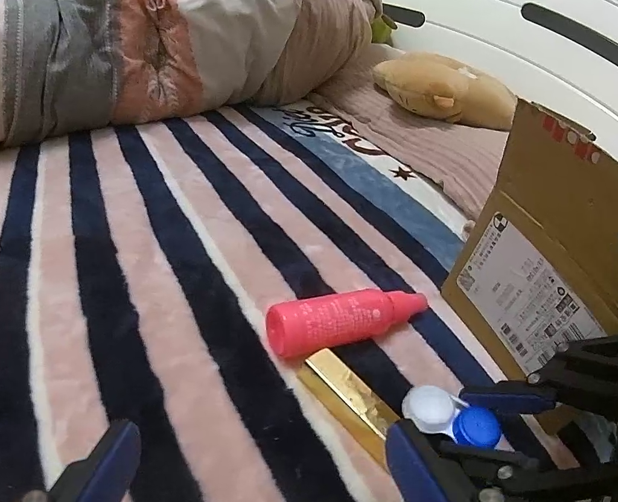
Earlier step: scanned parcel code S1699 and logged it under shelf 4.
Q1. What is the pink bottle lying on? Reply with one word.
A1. Blanket

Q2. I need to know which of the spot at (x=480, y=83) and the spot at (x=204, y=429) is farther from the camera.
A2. the spot at (x=480, y=83)

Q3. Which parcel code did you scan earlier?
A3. Parcel code S1699

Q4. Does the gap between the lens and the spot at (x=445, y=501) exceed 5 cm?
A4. yes

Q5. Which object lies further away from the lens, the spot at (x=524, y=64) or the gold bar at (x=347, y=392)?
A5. the spot at (x=524, y=64)

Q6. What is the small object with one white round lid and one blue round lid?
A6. It looks like a contact lens case.

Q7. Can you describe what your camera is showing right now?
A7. I see a bed with a striped blanket, on which a pink bottle, a shiny gold bar-shaped item, a small white and blue case and an open cardboard box are lying near my gripper.

